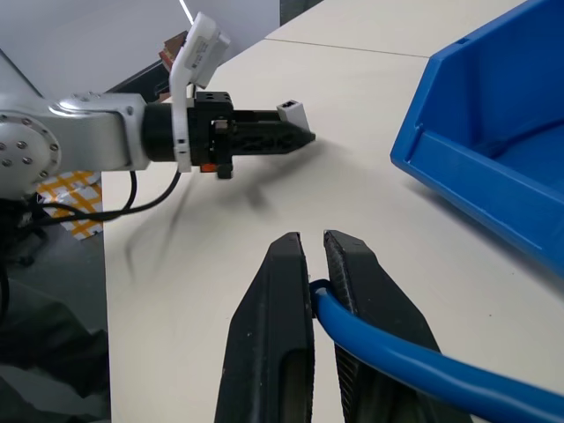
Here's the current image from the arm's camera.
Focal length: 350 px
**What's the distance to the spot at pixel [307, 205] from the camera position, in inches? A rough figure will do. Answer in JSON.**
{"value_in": 11}

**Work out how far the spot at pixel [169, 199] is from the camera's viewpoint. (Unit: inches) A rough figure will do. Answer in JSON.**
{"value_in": 14}

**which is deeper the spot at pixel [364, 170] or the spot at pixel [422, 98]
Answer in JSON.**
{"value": "spot at pixel [364, 170]"}

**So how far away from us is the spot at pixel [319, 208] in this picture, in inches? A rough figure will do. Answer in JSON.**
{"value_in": 10}

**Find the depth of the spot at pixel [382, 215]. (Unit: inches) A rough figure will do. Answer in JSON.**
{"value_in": 9}

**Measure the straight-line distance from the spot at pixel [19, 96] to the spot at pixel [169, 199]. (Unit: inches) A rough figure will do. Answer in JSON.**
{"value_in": 6}

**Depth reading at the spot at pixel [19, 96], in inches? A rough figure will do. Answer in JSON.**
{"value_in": 9}

